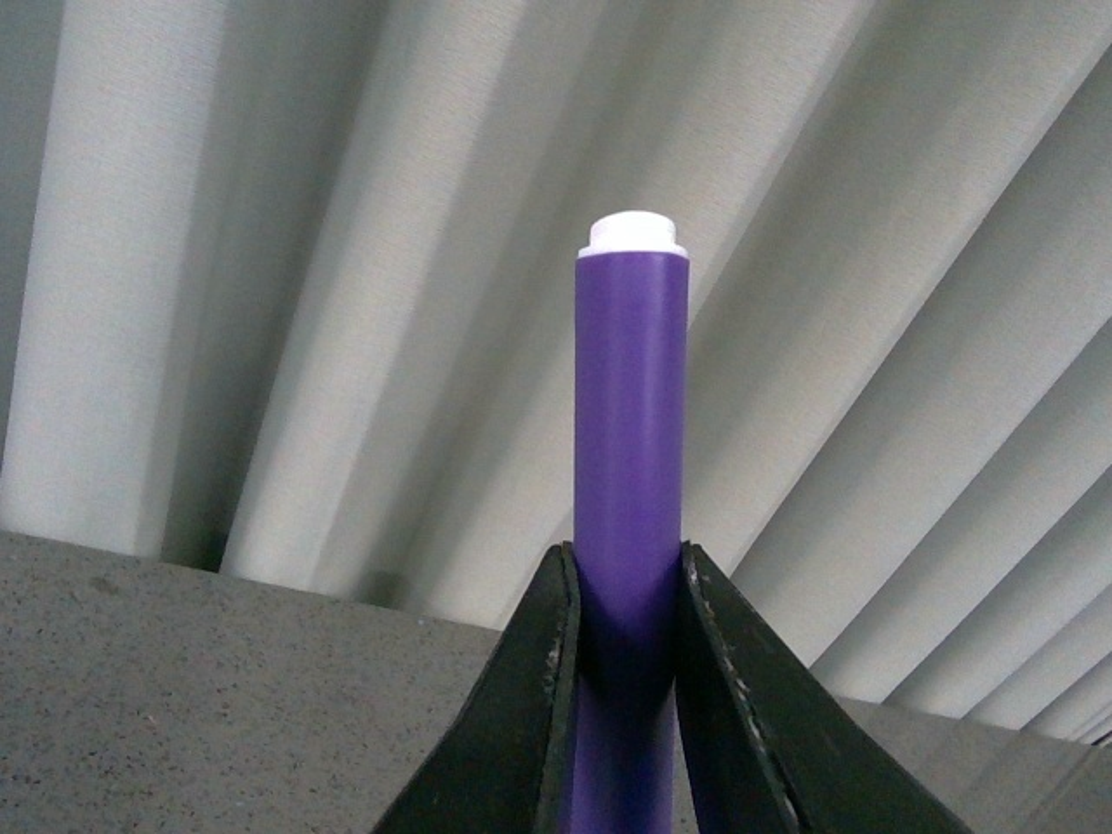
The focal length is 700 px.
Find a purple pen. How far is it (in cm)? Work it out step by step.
Location: (631, 273)
Edges: (573, 522), (679, 523)
Apparent size = sqrt((679 - 573)**2 + (523 - 522)**2) = 106 px
Actual size ~ 1.4 cm
Depth = focal length * actual size / apparent size = 700 * 1.4 / 106 = 9.2 cm
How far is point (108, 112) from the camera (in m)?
0.28
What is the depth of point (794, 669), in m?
0.07
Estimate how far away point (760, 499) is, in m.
0.45
